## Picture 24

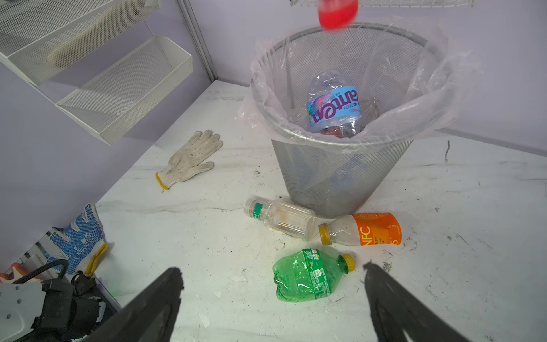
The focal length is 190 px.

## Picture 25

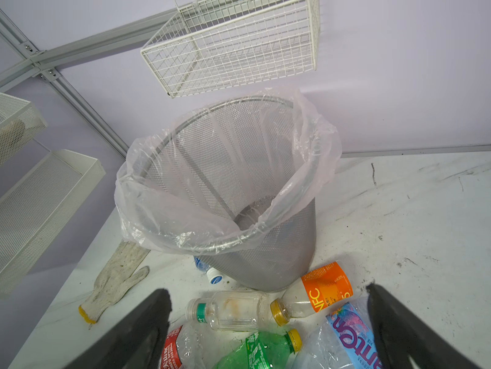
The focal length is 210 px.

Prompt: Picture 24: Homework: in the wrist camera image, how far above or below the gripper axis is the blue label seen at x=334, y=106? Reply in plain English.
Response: Seen from the wrist camera, the blue label seen at x=334, y=106 sits off the gripper axis vertically, at 2.5 cm up.

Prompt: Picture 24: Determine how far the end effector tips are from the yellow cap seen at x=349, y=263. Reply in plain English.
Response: The separation between the fingertips and the yellow cap seen at x=349, y=263 measures 33.3 cm.

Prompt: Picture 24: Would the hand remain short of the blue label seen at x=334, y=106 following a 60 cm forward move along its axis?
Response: no

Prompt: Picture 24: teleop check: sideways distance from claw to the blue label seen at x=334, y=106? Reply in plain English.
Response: The lateral shift required before the jaws line up with the blue label seen at x=334, y=106 is 11.1 cm right.

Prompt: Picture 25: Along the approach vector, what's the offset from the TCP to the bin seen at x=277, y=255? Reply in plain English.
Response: Counting only the direction the gripper points, the bin seen at x=277, y=255 is ahead of the jaw tips by 15.9 cm.

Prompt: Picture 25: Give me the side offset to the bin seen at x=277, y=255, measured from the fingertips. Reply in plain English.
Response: I need to move sideways to line up with the bin seen at x=277, y=255, and the move is 2.0 cm right.

